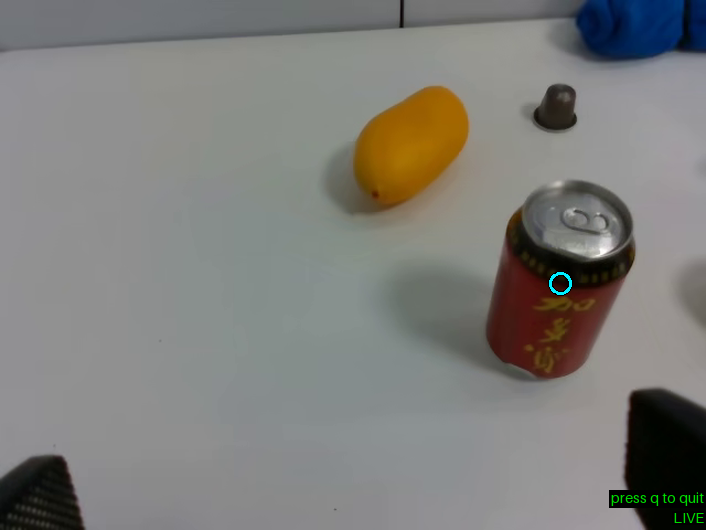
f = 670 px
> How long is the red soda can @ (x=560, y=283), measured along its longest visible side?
117 mm or so.
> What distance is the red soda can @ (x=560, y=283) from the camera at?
The depth is 336 mm.
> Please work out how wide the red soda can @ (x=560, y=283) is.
That'd be about 64 mm.
